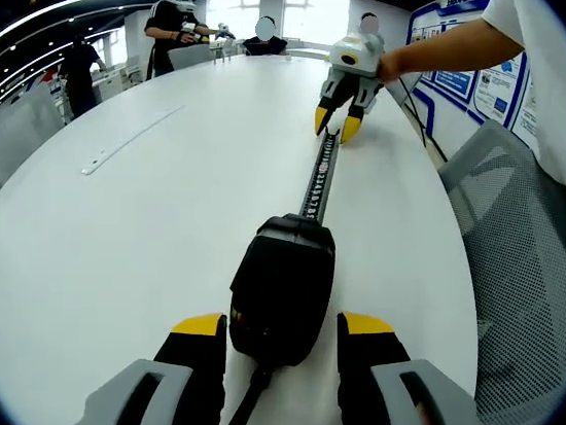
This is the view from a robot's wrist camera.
viewer distance to pixel (226,48) (inches) = 143
lens-to-pixel (326,127) distance (inches) = 14
straight-line distance pixel (339,148) to pixel (475,248) (inches) = 11
deeper object, pixel (475,248) vs pixel (339,148) = pixel (339,148)
pixel (395,267) range from camera (inches) = 7
lens-to-pixel (363,263) distance (inches) = 7
pixel (333,107) depth estimate (inches) = 13
